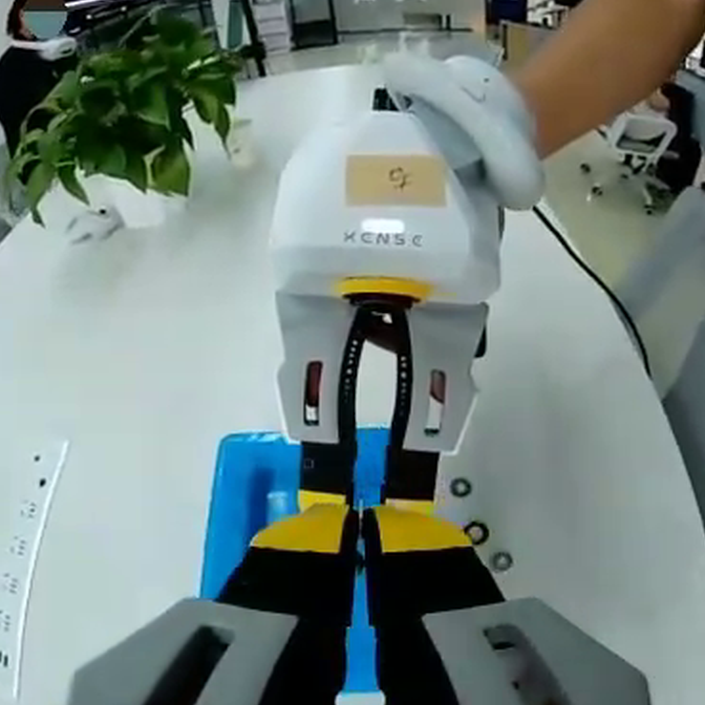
> Say which is nearer to the lens: the blue container at (255,493) or the tan label at (377,178).
1. the tan label
2. the blue container
1.
> Estimate the true distance between the tan label at (377,178) and the blue container at (255,493).
1. 255mm
2. 119mm
3. 174mm
1.
> Compute the real length of the tan label at (377,178). A rough figure will do.
25mm.
